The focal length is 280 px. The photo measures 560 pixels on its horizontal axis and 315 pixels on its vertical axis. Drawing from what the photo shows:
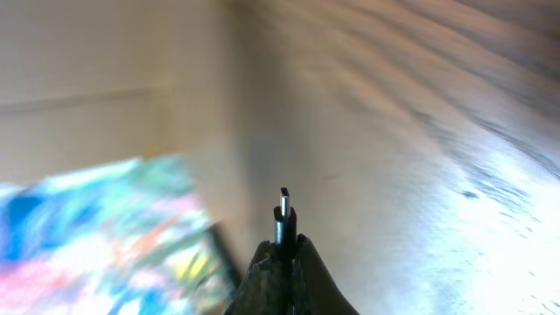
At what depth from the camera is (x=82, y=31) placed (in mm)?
571

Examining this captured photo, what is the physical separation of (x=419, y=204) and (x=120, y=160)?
80.9 cm

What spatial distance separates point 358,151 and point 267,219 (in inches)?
7.08

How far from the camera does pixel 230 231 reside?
0.483 meters

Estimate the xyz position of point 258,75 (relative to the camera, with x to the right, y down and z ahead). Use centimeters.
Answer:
(-1.7, -7.1, 25.0)

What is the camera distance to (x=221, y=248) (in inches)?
20.68

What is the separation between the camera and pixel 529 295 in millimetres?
109

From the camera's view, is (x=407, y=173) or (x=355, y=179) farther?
(x=355, y=179)

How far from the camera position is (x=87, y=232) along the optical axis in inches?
34.19

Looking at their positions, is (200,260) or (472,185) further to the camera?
(200,260)

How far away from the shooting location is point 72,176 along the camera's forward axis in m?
0.745

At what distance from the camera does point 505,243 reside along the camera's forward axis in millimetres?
112

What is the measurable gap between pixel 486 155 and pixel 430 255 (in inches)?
2.44

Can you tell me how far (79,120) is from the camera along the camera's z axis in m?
0.664

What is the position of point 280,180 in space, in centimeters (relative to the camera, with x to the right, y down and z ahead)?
(0.3, 2.3, 26.8)

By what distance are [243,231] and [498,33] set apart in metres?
0.377

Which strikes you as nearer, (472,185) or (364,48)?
(472,185)
